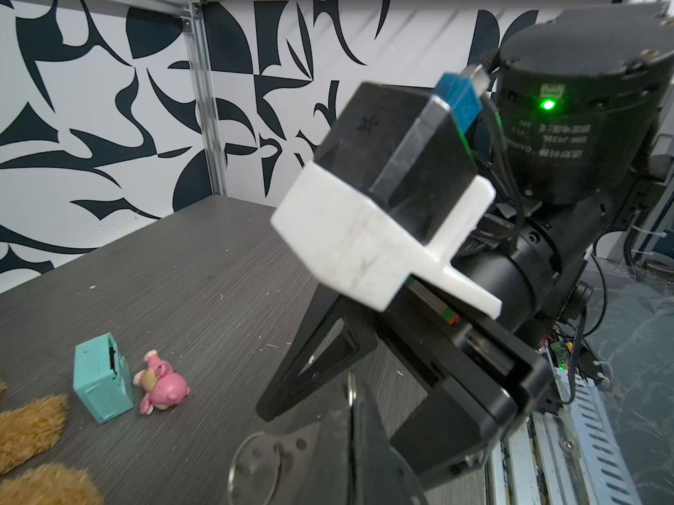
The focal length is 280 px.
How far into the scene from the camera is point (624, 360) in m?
0.378

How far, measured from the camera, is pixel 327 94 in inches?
25.53

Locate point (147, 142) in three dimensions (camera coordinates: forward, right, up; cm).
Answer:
(66.4, -43.8, 23.9)

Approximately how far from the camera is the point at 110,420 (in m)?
0.312

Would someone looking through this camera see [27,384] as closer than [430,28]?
Yes

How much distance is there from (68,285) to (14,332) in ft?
0.308

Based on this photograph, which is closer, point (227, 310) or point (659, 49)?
point (659, 49)

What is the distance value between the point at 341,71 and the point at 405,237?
2.162 feet

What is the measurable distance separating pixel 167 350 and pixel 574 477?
0.472m

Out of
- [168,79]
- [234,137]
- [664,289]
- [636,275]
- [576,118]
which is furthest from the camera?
[234,137]

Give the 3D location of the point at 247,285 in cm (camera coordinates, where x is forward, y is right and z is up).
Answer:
(49.7, -15.3, -5.2)

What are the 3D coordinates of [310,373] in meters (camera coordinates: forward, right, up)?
(0.160, -0.014, -0.062)

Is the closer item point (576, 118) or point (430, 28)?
point (576, 118)

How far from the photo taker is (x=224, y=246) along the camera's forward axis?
1.963ft

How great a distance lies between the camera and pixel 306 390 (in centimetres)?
15.7

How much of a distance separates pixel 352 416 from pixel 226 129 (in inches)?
33.82

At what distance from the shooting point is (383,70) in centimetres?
58.2

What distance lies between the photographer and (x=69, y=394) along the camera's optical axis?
33.5 cm

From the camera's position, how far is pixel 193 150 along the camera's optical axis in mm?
782

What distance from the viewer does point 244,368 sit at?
364 mm

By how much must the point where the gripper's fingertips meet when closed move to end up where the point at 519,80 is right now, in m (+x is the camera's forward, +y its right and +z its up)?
(0.006, 0.066, 0.108)

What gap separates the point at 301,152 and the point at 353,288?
717 millimetres

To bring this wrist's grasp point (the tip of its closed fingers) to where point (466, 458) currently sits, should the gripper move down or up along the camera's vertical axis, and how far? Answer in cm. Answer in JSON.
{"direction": "down", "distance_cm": 2.0}

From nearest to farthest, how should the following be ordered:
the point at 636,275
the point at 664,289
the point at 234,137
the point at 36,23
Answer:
1. the point at 36,23
2. the point at 664,289
3. the point at 636,275
4. the point at 234,137

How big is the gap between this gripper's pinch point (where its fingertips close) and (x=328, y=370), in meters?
0.069

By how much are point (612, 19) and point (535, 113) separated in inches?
1.80

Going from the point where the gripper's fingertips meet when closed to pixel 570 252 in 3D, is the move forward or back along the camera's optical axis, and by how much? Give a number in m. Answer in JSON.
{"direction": "forward", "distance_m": 0.051}
